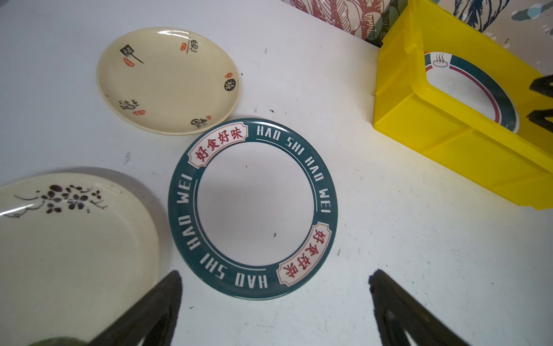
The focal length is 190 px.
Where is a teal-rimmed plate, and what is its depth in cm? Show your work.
Location: (253, 207)
Edge pixels: (168, 209), (337, 209)
Apparent size = 337 - 168 = 169 px
True size: about 17.9 cm
Distance from the camera = focal length * true size / apparent size = 190 * 17.9 / 169 = 20.1 cm
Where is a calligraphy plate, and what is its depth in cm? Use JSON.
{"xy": [167, 80], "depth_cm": 24.0}
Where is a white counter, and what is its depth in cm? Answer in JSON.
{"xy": [419, 239], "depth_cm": 27.0}
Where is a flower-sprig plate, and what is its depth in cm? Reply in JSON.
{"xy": [74, 239], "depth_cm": 16.3}
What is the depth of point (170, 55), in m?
0.252
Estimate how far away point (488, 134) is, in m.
0.254
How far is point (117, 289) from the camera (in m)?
0.160
